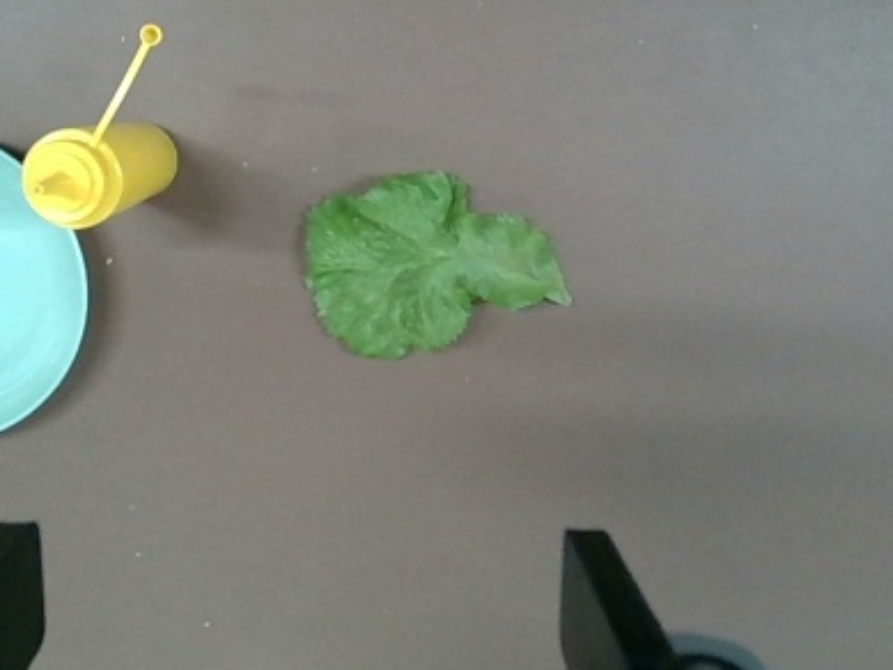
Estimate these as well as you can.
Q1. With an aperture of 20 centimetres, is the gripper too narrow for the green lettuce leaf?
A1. no

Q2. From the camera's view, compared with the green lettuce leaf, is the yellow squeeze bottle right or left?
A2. left

